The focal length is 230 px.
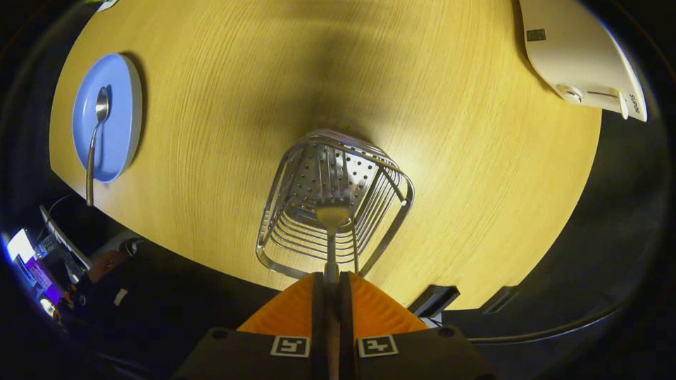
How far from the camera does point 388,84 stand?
180 mm

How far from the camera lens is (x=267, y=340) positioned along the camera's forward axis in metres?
0.063

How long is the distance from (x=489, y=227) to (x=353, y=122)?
0.213 m

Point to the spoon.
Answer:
(94, 141)

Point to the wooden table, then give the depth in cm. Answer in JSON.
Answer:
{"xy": [427, 85], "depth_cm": 17.7}

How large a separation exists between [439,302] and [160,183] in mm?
428

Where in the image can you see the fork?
(332,211)

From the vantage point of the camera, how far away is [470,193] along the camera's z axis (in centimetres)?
21.8

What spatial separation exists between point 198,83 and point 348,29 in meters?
0.161

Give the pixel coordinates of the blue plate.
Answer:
(120,113)

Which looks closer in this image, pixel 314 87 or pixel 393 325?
pixel 393 325

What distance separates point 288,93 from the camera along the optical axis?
188mm

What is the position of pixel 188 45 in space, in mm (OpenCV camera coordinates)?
(-165, -183, 163)

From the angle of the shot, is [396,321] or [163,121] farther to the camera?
[163,121]

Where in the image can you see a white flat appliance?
[571, 54]

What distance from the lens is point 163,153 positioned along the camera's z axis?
0.708 ft

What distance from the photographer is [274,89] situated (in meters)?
0.187

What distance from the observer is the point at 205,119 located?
200mm

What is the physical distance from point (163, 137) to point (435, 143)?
0.297 m

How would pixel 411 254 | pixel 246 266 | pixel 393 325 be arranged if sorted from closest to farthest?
1. pixel 393 325
2. pixel 411 254
3. pixel 246 266

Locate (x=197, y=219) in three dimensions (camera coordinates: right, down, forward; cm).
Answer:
(-17.6, 4.3, 25.0)

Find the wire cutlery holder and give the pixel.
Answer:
[286, 205]

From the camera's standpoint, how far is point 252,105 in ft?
0.635
